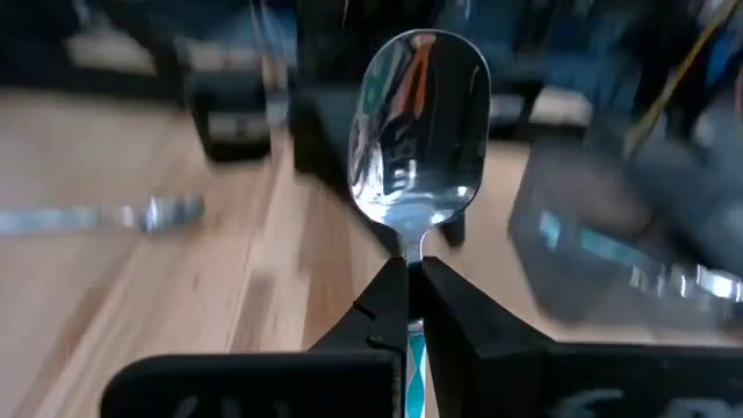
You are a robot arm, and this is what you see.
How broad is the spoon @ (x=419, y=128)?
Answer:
35 mm.
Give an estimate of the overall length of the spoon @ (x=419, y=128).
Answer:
58 mm.
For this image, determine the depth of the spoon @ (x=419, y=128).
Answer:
97 mm.
